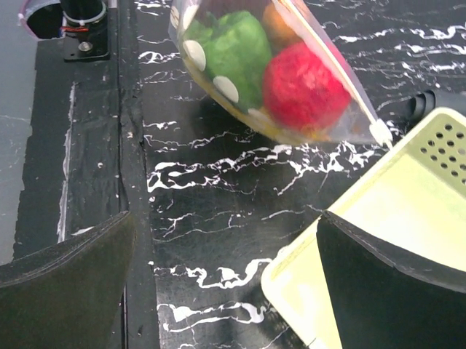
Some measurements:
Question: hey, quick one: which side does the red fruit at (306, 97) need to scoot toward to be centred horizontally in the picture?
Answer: Left.

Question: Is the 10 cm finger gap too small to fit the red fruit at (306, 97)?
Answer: No.

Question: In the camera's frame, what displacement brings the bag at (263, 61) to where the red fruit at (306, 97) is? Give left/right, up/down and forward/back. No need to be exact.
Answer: Right by 3 cm; down by 3 cm; back by 1 cm.

